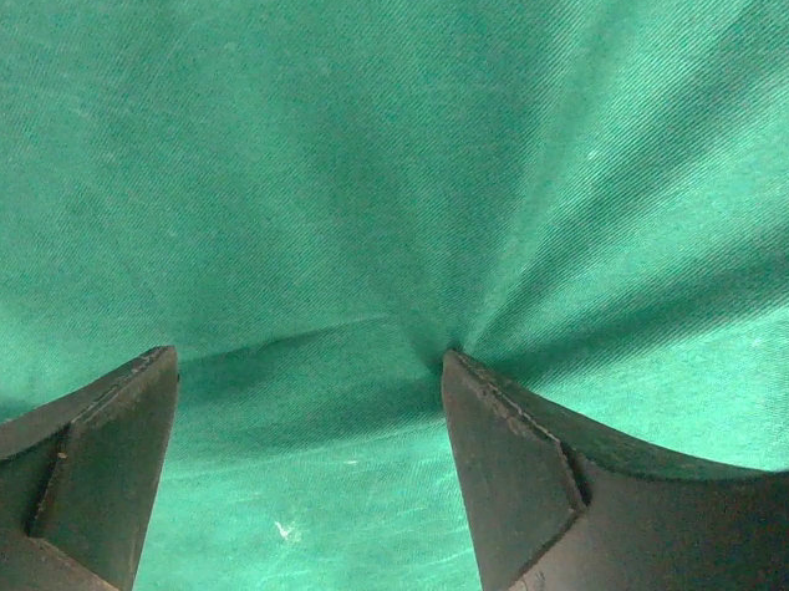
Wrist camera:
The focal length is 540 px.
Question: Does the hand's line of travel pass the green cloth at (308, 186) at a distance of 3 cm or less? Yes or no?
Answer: no

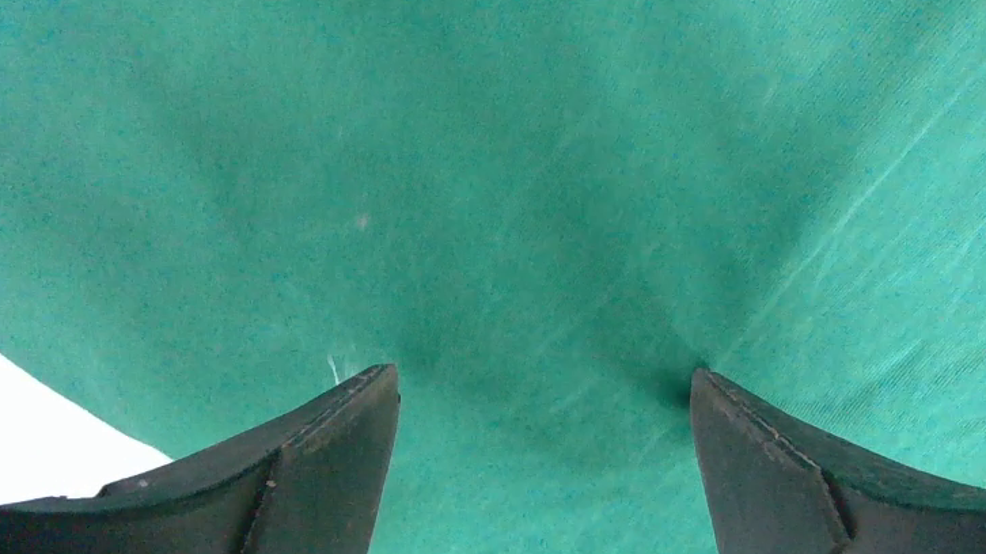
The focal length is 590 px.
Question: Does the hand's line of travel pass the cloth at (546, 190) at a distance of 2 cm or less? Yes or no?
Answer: no

